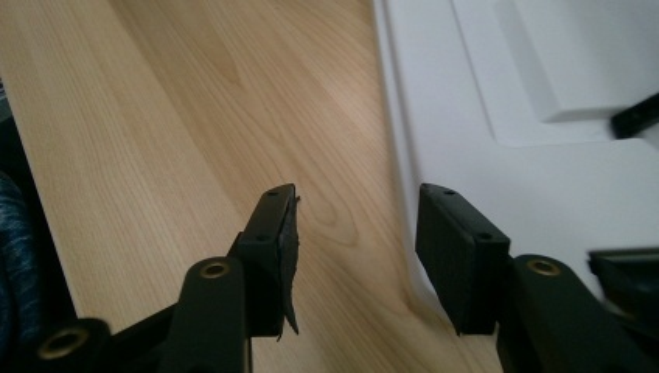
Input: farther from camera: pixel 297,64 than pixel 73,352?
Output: yes
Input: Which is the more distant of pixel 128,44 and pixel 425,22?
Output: pixel 128,44
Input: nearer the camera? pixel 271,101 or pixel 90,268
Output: pixel 90,268
